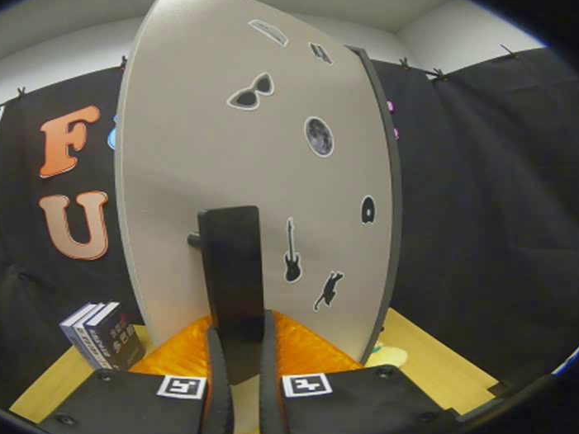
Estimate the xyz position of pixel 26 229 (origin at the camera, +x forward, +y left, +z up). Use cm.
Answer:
(69.4, 103.2, -4.9)

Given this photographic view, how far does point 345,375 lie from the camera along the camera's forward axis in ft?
0.252

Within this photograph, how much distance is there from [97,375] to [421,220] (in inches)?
45.85

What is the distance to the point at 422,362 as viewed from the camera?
2.050 ft

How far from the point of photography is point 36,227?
713 millimetres

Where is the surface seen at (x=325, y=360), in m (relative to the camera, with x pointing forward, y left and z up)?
(0.093, -0.017, -0.065)

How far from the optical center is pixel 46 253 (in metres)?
0.727

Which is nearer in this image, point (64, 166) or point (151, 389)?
point (151, 389)

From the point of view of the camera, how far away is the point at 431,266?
106.5 centimetres

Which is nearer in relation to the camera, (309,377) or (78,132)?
(309,377)

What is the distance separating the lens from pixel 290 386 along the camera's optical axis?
0.071 m

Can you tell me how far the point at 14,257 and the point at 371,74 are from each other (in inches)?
51.70

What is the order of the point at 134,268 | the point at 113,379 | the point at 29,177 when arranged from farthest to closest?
the point at 29,177 > the point at 134,268 > the point at 113,379

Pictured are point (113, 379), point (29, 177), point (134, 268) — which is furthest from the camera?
point (29, 177)

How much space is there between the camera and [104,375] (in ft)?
0.199

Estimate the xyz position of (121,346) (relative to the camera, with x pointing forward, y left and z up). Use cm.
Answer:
(50.2, 40.6, -37.6)

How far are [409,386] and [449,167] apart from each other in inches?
49.28

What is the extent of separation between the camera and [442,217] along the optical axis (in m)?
1.060

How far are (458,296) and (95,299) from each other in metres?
1.557

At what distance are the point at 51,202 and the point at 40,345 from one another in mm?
748

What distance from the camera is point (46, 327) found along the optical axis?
0.702 meters

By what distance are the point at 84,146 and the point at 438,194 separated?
56.73 inches

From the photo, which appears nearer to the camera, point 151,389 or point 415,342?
point 151,389
